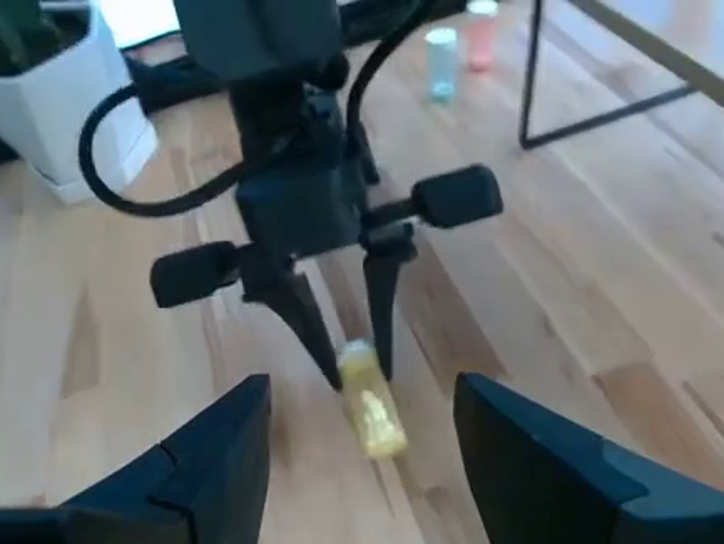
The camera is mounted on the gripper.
approach-axis distance from the fingertips to the yellow bottle near (367, 392)	7 inches
